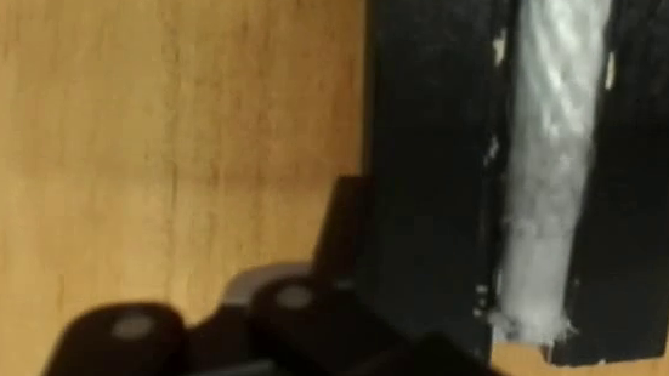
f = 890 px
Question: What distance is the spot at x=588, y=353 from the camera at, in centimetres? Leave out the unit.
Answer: 18.7

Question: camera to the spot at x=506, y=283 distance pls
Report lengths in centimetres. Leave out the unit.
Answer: 17.7

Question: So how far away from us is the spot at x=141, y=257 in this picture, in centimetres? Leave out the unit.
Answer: 23.7

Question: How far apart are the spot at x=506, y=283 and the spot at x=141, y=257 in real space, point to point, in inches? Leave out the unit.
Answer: 4.0

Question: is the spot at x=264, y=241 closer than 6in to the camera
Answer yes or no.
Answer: No

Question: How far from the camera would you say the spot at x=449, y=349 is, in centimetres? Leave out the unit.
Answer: 9.8

